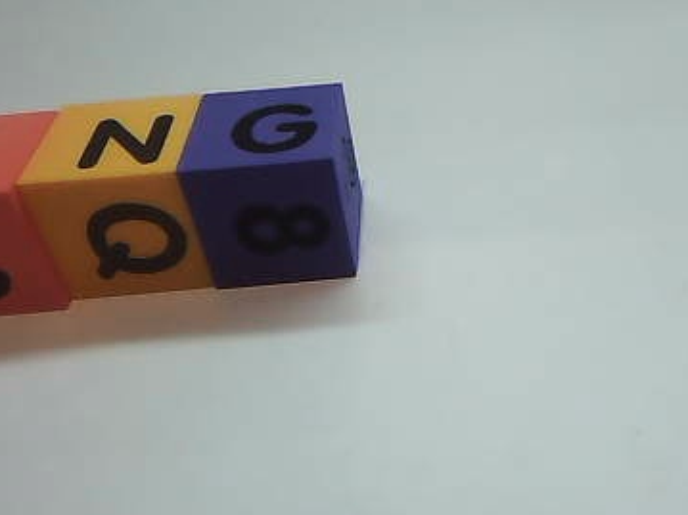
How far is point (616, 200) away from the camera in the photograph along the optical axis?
338mm

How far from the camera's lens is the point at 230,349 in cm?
30.7

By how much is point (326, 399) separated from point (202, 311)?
68 mm

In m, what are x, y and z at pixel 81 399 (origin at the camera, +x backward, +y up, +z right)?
(-0.300, -0.046, -0.085)

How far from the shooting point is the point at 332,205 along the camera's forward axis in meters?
0.31

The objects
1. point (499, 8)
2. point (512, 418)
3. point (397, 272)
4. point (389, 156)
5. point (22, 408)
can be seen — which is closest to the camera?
point (512, 418)

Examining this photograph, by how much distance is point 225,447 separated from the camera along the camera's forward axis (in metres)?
0.27

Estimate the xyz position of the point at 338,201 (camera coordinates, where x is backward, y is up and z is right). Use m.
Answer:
(-0.308, 0.019, -0.002)

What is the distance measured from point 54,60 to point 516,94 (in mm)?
261

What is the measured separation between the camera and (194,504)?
0.26 m

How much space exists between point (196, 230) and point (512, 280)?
0.11m

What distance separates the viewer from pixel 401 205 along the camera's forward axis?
0.36 m

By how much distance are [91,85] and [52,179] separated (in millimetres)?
187

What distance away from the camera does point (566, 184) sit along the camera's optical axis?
0.35 metres

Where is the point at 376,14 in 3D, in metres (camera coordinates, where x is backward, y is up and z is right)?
(-0.505, 0.141, 0.019)

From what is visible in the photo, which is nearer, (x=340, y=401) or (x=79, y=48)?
(x=340, y=401)

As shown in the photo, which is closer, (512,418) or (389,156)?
(512,418)

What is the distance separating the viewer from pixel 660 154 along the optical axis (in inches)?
14.07

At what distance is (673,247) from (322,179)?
0.13 m

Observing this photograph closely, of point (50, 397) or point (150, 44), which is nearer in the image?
point (50, 397)

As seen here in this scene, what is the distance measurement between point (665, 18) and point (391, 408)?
298 mm

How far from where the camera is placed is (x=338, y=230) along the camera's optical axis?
0.32 meters

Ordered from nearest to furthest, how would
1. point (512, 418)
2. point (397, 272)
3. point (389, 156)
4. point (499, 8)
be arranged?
point (512, 418) → point (397, 272) → point (389, 156) → point (499, 8)
